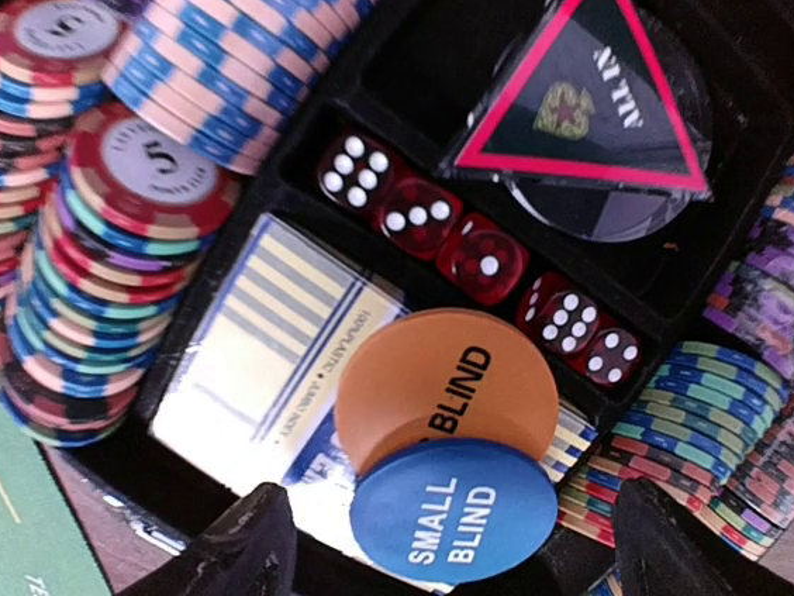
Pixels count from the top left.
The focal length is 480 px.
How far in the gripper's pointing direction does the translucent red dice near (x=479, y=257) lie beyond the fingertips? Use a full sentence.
Depth-wise, along the approach, the translucent red dice near (x=479, y=257) lies in front of the fingers by 0.03 metres.

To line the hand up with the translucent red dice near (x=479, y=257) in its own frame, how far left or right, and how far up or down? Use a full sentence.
The alignment correction needed for the translucent red dice near (x=479, y=257) in the gripper frame is 0.01 metres to the right and 0.04 metres up.

